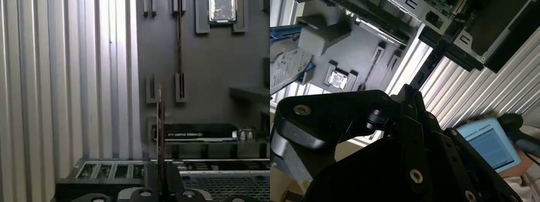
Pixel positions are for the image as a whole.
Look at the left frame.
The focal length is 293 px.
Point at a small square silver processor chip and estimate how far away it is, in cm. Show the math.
Position in the image: (222, 7)
Opposite edges: (209, 8), (236, 8)
Apparent size = 236 - 209 = 27 px
Real size ~ 3.3 cm
Distance from the camera = focal length * real size / apparent size = 293 * 3.3 / 27 = 35.8 cm
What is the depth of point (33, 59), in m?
0.379
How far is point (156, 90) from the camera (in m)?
0.366
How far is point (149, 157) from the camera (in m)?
0.388
